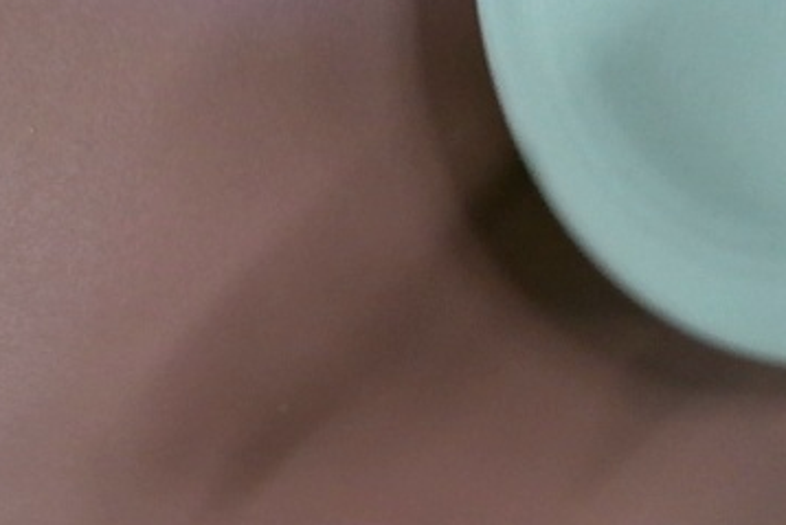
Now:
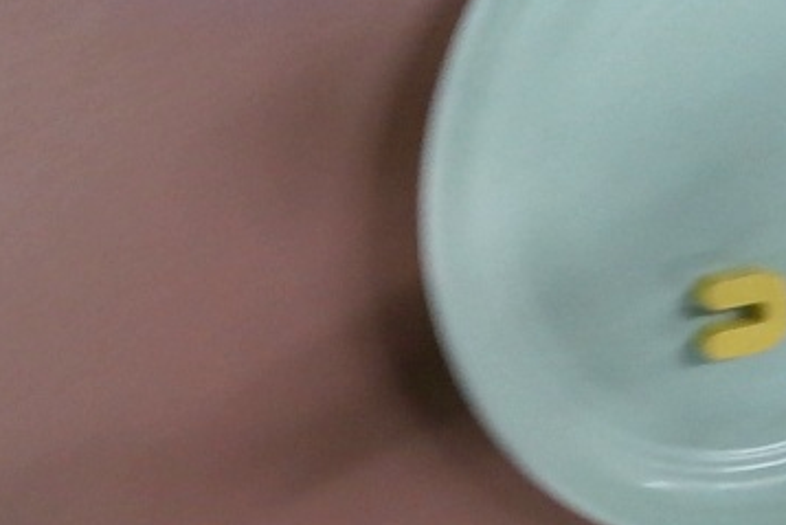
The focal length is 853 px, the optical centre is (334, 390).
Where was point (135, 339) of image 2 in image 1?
[222, 331]
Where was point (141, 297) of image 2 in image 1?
[215, 284]
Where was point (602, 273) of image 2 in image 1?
[700, 89]
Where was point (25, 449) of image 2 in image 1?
[147, 483]
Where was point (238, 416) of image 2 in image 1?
[355, 377]
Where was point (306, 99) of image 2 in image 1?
[319, 11]
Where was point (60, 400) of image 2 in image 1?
[167, 421]
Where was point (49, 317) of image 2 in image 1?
[128, 337]
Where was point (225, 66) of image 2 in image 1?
[223, 6]
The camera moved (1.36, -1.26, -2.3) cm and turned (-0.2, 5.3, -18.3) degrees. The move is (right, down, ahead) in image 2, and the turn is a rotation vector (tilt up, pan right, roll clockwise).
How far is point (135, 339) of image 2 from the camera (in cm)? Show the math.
Match in image 1: (222, 331)
Lens distortion: small
With the camera's turn undone = (222, 331) rotated by (0.2, -5.3, 18.3) degrees = (167, 282)
Disparity in y = 282 - 339 = -57 px
Pixels from centre = 282 - 390 = -108 px
Depth = (focal length × move down - pixels from centre × move ahead) / disparity = (853 × (-1.26) - (-108) × (-2.3)) / (-57) = (-1074.78 - 248.4) / (-57) = -1323.18 / (-57) = 23.2 cm
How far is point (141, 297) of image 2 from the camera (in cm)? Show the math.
Match in image 1: (215, 284)
Lens distortion: small
With the camera's turn undone = (215, 284) rotated by (0.2, -5.3, 18.3) degrees = (175, 234)
Disparity in y = 234 - 297 = -63 px
Pixels from centre = 234 - 390 = -156 px
Depth = (focal length × move down - pixels from centre × move ahead) / disparity = (853 × (-1.26) - (-156) × (-2.3)) / (-63) = (-1074.78 - 358.8) / (-63) = -1433.58 / (-63) = 22.8 cm
